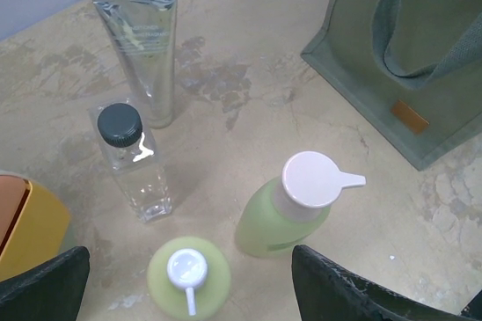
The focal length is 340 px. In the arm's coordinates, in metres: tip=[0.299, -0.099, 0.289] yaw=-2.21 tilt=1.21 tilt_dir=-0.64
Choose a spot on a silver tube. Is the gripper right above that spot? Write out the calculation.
Silver tube: pixel (140, 21)
Where the gripper would land: (194, 286)
Error right in the picture ≈ -0.054 m
Error up in the picture ≈ 0.242 m
Picture right, in the arm's axes = (cos(yaw), sin(yaw)) = (cos(-2.21), sin(-2.21)) = (-0.597, -0.803)
Picture up, in the arm's axes = (-sin(yaw), cos(yaw)) = (0.803, -0.597)
Move = error right * picture right + error up * picture up = -0.054 * (-0.597, -0.803) + 0.242 * (0.803, -0.597) = (0.227, -0.101) m
Target = tip + move = (0.299, -0.099) + (0.227, -0.101) = (0.526, -0.200) m
Distance to move = sqrt(0.227^2 + (-0.101)^2) = 0.248 m
Lined up (within 0.02 m)? 0.248 >= 0.02, so no
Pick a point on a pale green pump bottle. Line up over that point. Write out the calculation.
Pale green pump bottle: pixel (290, 206)
Where the gripper would land: (194, 286)
Error right in the picture ≈ 0.076 m
Error up in the picture ≈ 0.063 m
Picture right, in the arm's axes = (cos(yaw), sin(yaw)) = (cos(-2.21), sin(-2.21)) = (-0.597, -0.803)
Picture up, in the arm's axes = (-sin(yaw), cos(yaw)) = (0.803, -0.597)
Move = error right * picture right + error up * picture up = 0.076 * (-0.597, -0.803) + 0.063 * (0.803, -0.597) = (0.005, -0.099) m
Target = tip + move = (0.299, -0.099) + (0.005, -0.099) = (0.304, -0.198) m
Distance to move = sqrt(0.005^2 + (-0.099)^2) = 0.099 m
Lined up before the move (within 0.02 m)? 0.099 >= 0.02, so no
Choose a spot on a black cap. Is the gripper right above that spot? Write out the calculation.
Black cap: pixel (119, 122)
Where the gripper would land: (194, 286)
Error right in the picture ≈ -0.063 m
Error up in the picture ≈ 0.128 m
Picture right, in the arm's axes = (cos(yaw), sin(yaw)) = (cos(-2.21), sin(-2.21)) = (-0.597, -0.803)
Picture up, in the arm's axes = (-sin(yaw), cos(yaw)) = (0.803, -0.597)
Move = error right * picture right + error up * picture up = -0.063 * (-0.597, -0.803) + 0.128 * (0.803, -0.597) = (0.140, -0.026) m
Target = tip + move = (0.299, -0.099) + (0.140, -0.026) = (0.439, -0.125) m
Distance to move = sqrt(0.140^2 + (-0.026)^2) = 0.142 m
Lined up (within 0.02 m)? 0.142 >= 0.02, so no
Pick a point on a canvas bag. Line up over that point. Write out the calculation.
Canvas bag: pixel (398, 47)
Where the gripper would land: (194, 286)
Error right in the picture ≈ 0.210 m
Error up in the picture ≈ 0.245 m
Picture right, in the arm's axes = (cos(yaw), sin(yaw)) = (cos(-2.21), sin(-2.21)) = (-0.597, -0.803)
Picture up, in the arm's axes = (-sin(yaw), cos(yaw)) = (0.803, -0.597)
Move = error right * picture right + error up * picture up = 0.210 * (-0.597, -0.803) + 0.245 * (0.803, -0.597) = (0.071, -0.315) m
Target = tip + move = (0.299, -0.099) + (0.071, -0.315) = (0.370, -0.414) m
Distance to move = sqrt(0.071^2 + (-0.315)^2) = 0.323 m
Lined up before the move (within 0.02 m)? 0.323 >= 0.02, so no
